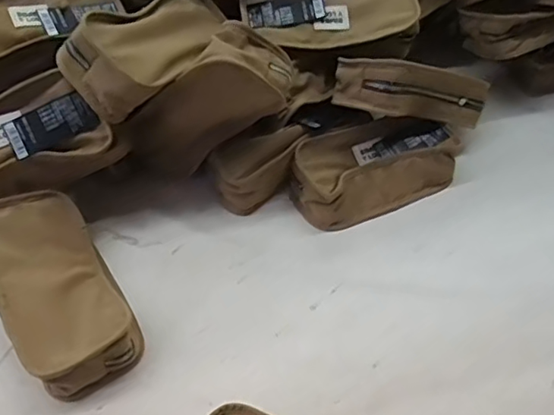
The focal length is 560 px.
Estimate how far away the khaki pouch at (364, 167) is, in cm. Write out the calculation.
Edges: (290, 196), (460, 140)
Real span ≈ 19.6 cm
Apparent span = √((460 − 290)² + (196 − 140)²) = 179 px
Distance = focal length × real span ÷ apparent span = 560 × 19.6 ÷ 179 = 61.3 cm
